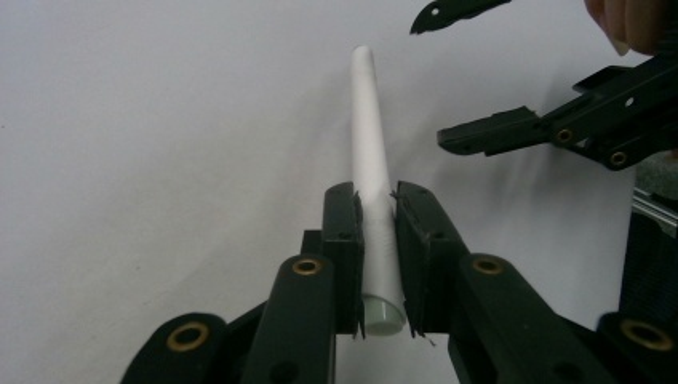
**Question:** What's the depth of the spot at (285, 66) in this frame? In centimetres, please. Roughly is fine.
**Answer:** 23 cm

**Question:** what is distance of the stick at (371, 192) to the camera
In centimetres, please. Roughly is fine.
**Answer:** 10 cm

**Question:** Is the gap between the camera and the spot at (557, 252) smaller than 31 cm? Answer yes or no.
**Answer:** yes

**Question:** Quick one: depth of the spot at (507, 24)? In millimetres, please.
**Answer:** 294 mm

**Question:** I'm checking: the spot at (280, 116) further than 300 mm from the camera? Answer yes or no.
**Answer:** no

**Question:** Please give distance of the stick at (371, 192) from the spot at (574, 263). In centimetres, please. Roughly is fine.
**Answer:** 13 cm

